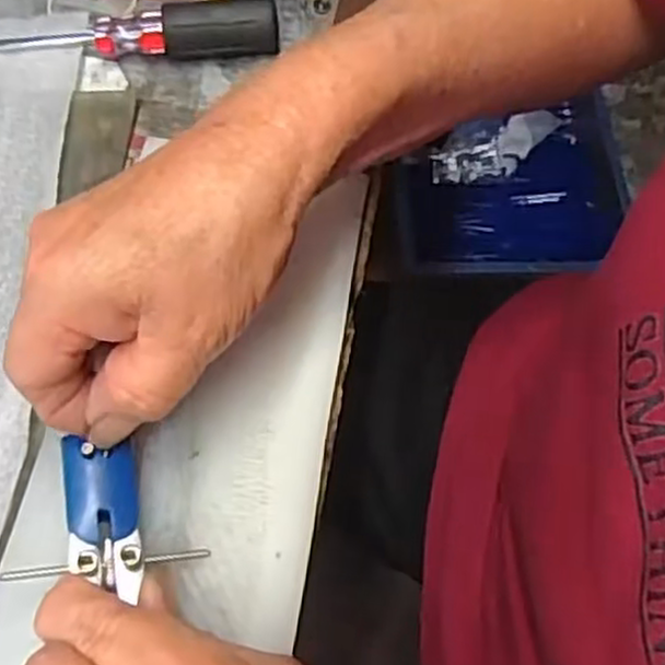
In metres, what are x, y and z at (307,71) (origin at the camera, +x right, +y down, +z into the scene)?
(-0.007, -0.074, 0.226)

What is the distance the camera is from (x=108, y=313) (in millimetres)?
205

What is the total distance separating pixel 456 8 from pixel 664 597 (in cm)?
17.3

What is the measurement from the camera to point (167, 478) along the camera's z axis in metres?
0.260

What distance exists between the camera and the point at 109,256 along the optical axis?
0.201 meters

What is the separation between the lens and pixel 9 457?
0.850 ft

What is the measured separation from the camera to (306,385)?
281 mm

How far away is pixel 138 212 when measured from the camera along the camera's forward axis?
0.205m

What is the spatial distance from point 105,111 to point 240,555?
0.194 m

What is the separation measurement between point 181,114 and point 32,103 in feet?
0.206

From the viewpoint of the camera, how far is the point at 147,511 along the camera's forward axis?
0.256 meters

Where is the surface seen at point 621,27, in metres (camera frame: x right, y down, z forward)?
(0.095, -0.101, 0.275)

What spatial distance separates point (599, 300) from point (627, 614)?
0.090 metres

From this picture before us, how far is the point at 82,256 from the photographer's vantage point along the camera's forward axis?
0.201m

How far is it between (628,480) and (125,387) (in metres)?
0.137

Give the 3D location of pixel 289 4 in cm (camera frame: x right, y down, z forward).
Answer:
(-2.1, -15.4, 37.4)

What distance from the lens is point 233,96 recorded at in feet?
0.752
